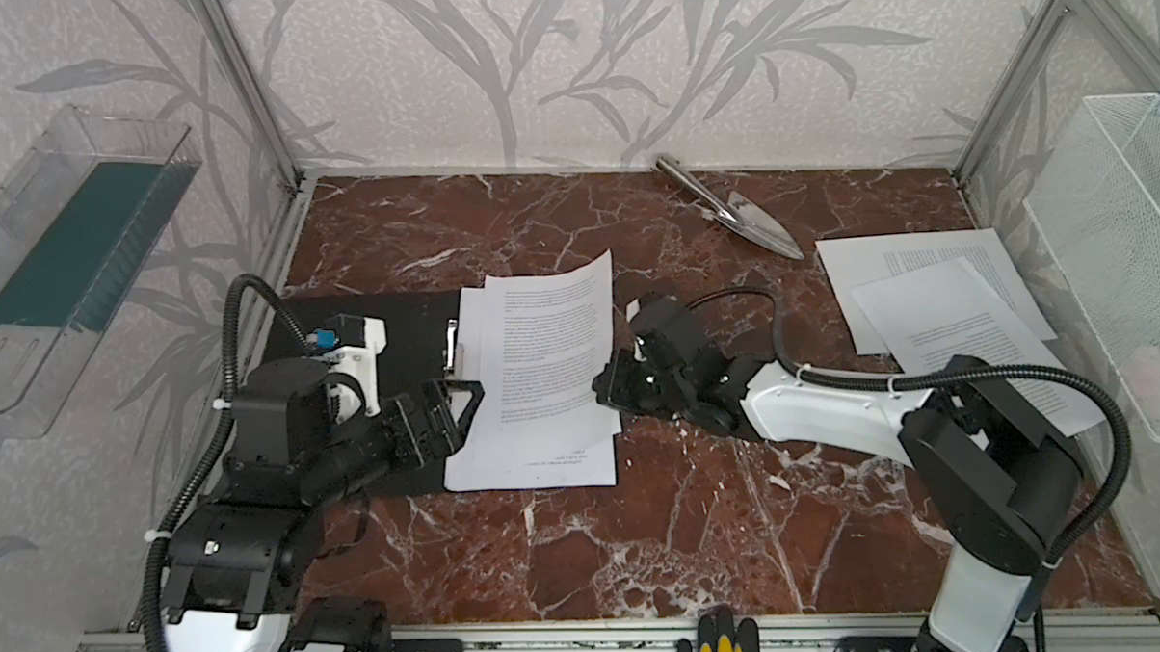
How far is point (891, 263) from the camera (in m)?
1.122
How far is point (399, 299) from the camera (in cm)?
107.7
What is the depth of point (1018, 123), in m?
1.148
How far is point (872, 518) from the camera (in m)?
0.871
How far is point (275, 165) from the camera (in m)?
1.231
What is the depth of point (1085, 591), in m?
0.819
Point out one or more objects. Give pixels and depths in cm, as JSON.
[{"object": "aluminium frame post", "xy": [272, 133], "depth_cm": 117.4}, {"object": "silver metal trowel", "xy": [733, 210], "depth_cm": 117.6}]
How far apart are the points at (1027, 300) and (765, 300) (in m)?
0.399
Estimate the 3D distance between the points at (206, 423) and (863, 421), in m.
0.883
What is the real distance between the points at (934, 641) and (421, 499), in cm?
57.6
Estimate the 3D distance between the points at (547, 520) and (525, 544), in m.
0.038
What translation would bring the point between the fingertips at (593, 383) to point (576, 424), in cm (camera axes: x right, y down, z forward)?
-2.3, 5.9, 2.7
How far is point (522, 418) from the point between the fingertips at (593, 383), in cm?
11.1
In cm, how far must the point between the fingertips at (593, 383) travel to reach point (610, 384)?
11.1
